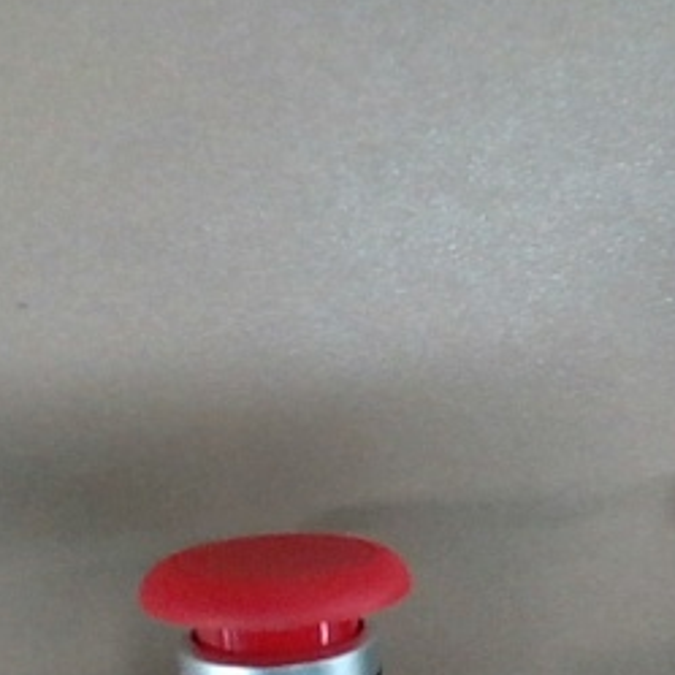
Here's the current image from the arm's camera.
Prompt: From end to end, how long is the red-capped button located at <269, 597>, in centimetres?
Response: 3.7 centimetres

